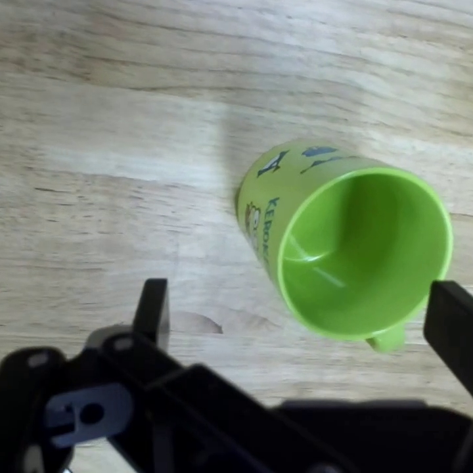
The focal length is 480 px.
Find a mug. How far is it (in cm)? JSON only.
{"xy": [343, 221], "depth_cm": 31.0}
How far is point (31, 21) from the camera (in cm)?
25.4
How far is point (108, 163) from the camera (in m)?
0.28
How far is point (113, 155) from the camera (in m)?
0.28
